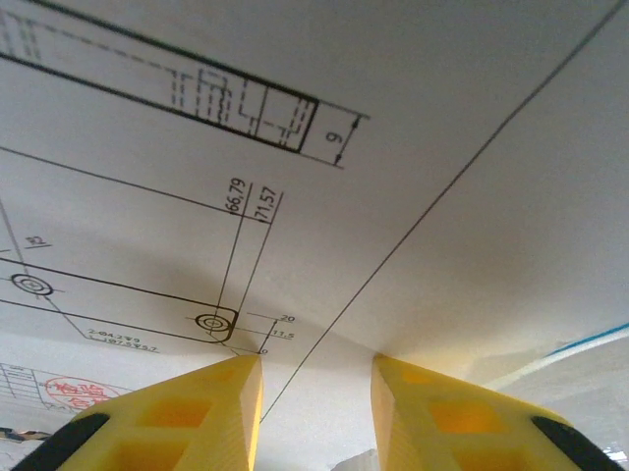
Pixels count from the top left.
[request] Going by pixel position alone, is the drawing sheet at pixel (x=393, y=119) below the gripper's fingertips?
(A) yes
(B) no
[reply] B
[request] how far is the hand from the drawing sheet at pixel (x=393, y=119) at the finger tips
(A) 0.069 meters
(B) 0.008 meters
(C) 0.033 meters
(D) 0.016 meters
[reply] A
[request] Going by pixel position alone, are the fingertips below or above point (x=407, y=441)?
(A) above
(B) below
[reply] A
